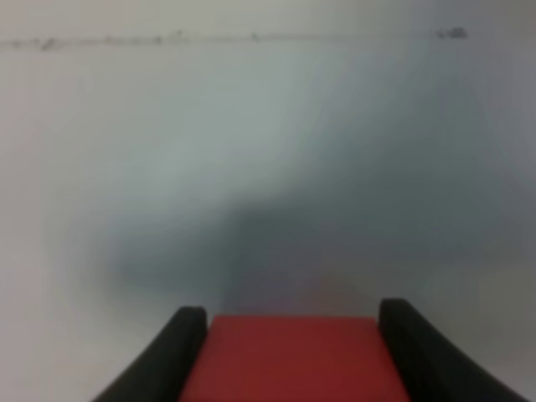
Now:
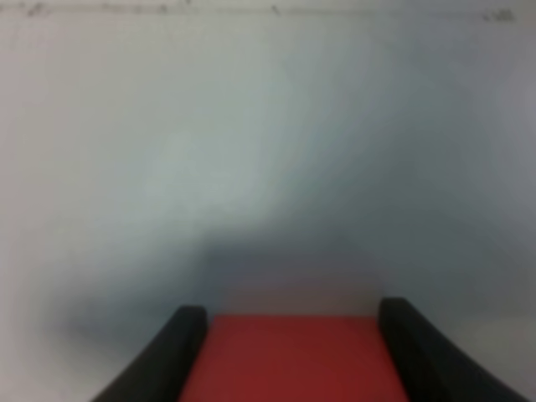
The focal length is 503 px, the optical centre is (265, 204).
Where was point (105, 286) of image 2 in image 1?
[126, 288]
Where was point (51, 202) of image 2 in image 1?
[80, 221]
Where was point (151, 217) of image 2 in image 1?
[161, 231]
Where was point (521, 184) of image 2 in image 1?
[461, 195]
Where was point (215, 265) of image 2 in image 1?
[215, 269]
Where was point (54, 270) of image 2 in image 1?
[84, 276]
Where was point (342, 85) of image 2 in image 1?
[311, 119]
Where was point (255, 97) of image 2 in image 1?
[241, 131]
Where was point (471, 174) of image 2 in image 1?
[420, 188]
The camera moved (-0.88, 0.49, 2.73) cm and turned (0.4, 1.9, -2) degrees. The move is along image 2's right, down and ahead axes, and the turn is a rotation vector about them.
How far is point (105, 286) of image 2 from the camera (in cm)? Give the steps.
Same point in image 1: (126, 288)
Lens distortion: small
Without the rotation = (126, 288) rotated by (-0.4, -1.9, 2) degrees = (105, 287)
Disparity in y = 287 - 286 = 1 px, too small to triangulate
Depth by eye ≈ 13.5 cm
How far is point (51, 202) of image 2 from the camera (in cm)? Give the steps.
Same point in image 1: (80, 221)
Lens distortion: small
Without the rotation = (80, 221) rotated by (-0.4, -1.9, 2) degrees = (60, 218)
Disparity in y = 218 - 202 = 16 px
Pixels from centre = 218 - 204 = 14 px
Depth = (focal length · move down - pixels from centre · move ahead) / disparity = (503 · 0.49 - 14 · 2.73) / 16 = (246.47 - 38.22) / 16 = 208.25 / 16 = 13.0 cm
